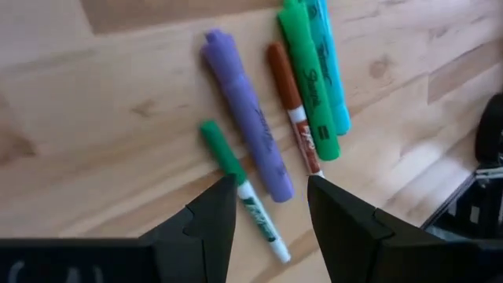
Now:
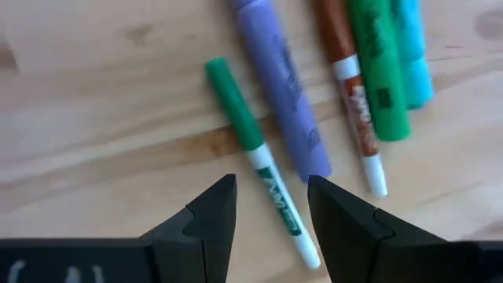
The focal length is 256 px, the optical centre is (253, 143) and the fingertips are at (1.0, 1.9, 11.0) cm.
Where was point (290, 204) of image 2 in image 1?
[267, 220]
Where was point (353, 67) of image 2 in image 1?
[302, 114]
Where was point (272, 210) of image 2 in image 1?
[253, 226]
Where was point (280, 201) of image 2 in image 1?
[260, 219]
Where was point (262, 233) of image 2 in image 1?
[247, 245]
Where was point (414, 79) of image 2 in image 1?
[339, 116]
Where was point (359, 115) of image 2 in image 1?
[308, 145]
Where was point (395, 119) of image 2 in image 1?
[331, 146]
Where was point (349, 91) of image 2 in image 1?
[300, 129]
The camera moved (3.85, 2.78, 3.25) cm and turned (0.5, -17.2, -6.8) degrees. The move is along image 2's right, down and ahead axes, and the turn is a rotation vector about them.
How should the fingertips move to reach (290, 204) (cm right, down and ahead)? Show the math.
In image 1: (267, 220)
Lens distortion: small
With the camera's turn undone = (267, 220) rotated by (-0.5, 17.2, 6.8) degrees = (337, 233)
Disparity in x = 337 − 290 = 47 px
Pixels from centre = 337 − 253 = 84 px
Depth = (focal length × move right − pixels from centre × move ahead) ÷ disparity = (256 × 3.85 − 84 × 3.25) ÷ 47 = (985.6 − 273) ÷ 47 = 712.6 ÷ 47 = 15.2 cm
Right of the camera = (x − centre x) × depth ÷ focal length = (290 − 253) × 15.2 ÷ 256 = 2.2 cm
Down from the camera = (y − centre y) × depth ÷ focal length = (204 − 143) × 15.2 ÷ 256 = 3.6 cm
Offset = (right, down, depth) − fingertips = (2.2, 3.6, 15.2) − (1.0, 1.9, 11.0) = (1.2, 1.7, 4.2) cm
Between the fingers? no
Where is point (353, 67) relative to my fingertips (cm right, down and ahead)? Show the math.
In image 1: (302, 114)
Lens distortion: small
With the camera's turn undone = (302, 114) rotated by (-0.5, 17.2, 6.8) degrees = (393, 125)
Disparity in y = 125 − 67 = 58 px
Pixels from centre = 125 − 143 = -18 px
Depth = (focal length × move down − pixels from centre × move ahead) ÷ disparity = (256 × 2.78 − (-18) × 3.25) ÷ 58 = (711.68 − (-58.5)) ÷ 58 = 770.18 ÷ 58 = 13.3 cm
Right of the camera = (x − centre x) × depth ÷ focal length = (353 − 253) × 13.3 ÷ 256 = 5.2 cm
Down from the camera = (y − centre y) × depth ÷ focal length = (67 − 143) × 13.3 ÷ 256 = -3.9 cm
Offset = (right, down, depth) − fingertips = (5.2, -3.9, 13.3) − (1.0, 1.9, 11.0) = (4.2, -5.8, 2.3) cm
Between the fingers? no
